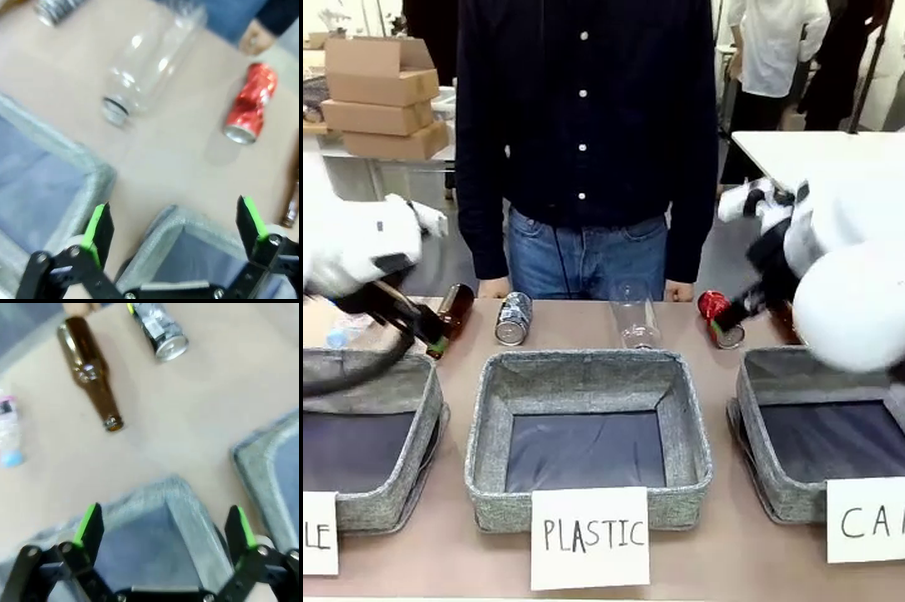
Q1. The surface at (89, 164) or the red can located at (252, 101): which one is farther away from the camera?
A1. The red can located at (252, 101).

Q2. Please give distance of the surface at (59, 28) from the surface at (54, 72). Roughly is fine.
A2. 96 mm.

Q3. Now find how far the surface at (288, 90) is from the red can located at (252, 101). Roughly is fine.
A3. 122 mm.

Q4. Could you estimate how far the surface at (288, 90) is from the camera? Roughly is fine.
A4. 368 mm.

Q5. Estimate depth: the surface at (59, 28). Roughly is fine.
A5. 370 mm.

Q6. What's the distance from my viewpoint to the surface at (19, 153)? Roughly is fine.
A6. 327 mm.

